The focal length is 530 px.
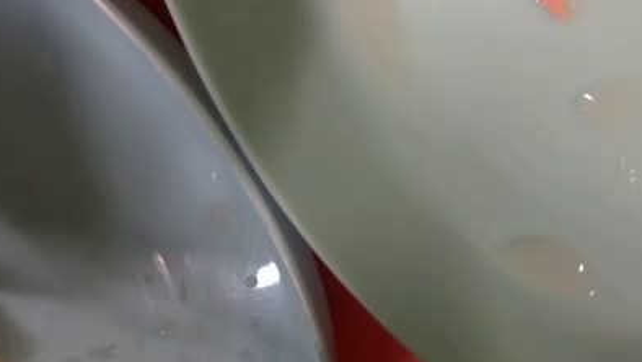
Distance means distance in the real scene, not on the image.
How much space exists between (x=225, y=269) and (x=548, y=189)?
5.9 centimetres

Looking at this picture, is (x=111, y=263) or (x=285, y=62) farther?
(x=111, y=263)

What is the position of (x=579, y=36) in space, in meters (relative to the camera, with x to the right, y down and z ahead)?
(0.034, -0.019, 0.068)

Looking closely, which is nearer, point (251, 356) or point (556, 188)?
point (556, 188)

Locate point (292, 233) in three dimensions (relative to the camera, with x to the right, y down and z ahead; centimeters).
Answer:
(-0.5, 0.9, 9.4)

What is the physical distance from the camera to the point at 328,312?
10.0 cm

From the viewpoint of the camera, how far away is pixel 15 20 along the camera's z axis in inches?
3.71

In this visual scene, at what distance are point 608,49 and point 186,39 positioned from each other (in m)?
0.061

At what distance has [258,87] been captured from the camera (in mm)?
84

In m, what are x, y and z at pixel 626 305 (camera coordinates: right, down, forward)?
(0.047, 0.019, 0.079)

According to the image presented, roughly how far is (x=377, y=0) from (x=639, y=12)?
34 millimetres

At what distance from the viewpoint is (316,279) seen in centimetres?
9.8

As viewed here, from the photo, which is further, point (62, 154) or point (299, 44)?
point (62, 154)

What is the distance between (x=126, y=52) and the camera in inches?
3.50

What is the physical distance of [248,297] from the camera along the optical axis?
0.101 m

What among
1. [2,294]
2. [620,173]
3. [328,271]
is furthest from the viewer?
[2,294]

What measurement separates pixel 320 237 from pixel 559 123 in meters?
0.042

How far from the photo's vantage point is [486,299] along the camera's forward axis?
8.6 cm

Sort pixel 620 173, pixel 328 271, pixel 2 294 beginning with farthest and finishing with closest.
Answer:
pixel 2 294, pixel 328 271, pixel 620 173

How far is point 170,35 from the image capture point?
88mm

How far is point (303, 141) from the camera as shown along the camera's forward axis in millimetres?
85

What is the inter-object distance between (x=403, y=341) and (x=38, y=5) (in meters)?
0.086
